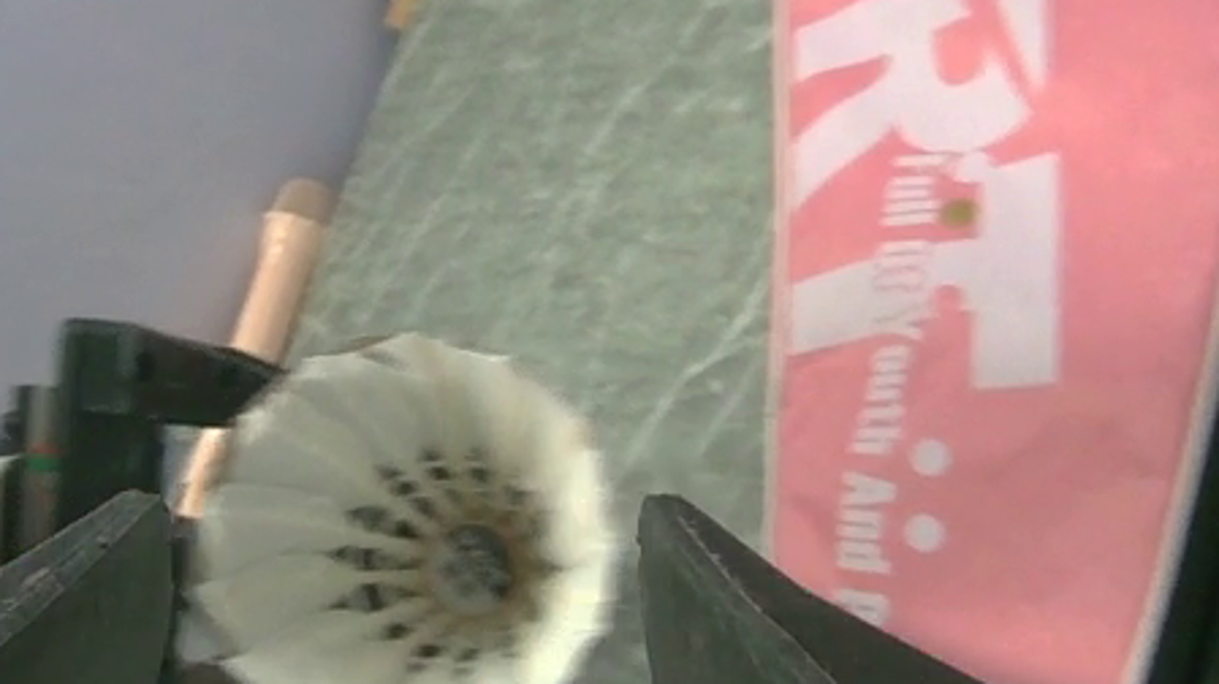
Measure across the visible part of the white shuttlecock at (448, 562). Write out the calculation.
True span ≈ 6.3 cm
Opposite edges: (219, 480), (608, 620)
Span in pixels = sqrt((608 - 219)^2 + (620 - 480)^2) = 413 px
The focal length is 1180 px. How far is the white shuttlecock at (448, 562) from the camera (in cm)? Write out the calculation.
Distance from the camera = focal length * true span / span in pixels = 1180 * 6.3 / 413 = 18.0 cm
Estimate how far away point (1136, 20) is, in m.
0.373
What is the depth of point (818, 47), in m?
0.471
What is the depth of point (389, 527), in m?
0.187
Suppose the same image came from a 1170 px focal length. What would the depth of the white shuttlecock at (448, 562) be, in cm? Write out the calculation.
Distance from the camera = focal length * true span / span in pixels = 1170 * 6.3 / 413 = 17.8 cm
